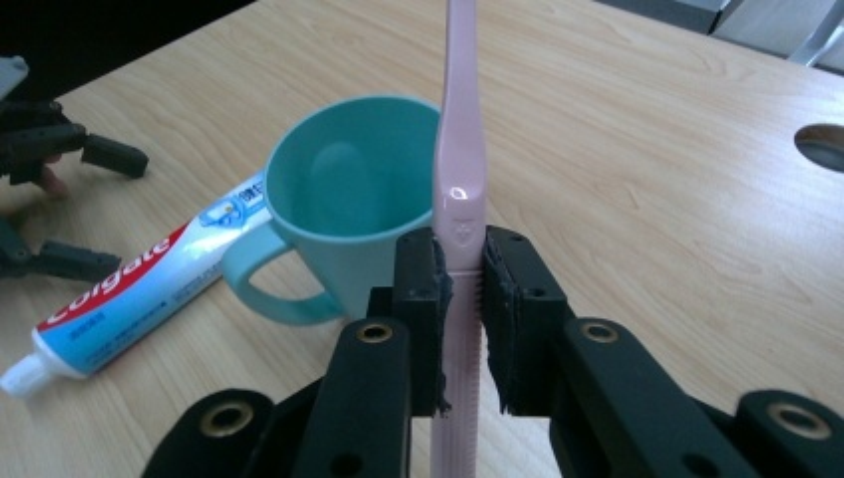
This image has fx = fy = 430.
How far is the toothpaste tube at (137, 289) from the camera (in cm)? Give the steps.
Real size ≈ 3.7 cm
Endpoints: (123, 268), (160, 322)
Apparent size = sqrt((160 - 123)^2 + (322 - 268)^2) = 65 px
Distance from the camera = focal length * real size / apparent size = 430 * 3.7 / 65 = 24.5 cm
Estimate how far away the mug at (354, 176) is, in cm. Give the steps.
Real size ≈ 11.9 cm
Endpoints: (288, 322), (392, 96)
Apparent size = sqrt((392 - 288)^2 + (322 - 96)^2) = 249 px
Distance from the camera = focal length * real size / apparent size = 430 * 11.9 / 249 = 20.6 cm
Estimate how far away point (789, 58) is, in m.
1.237
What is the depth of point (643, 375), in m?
0.060
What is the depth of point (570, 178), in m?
0.298
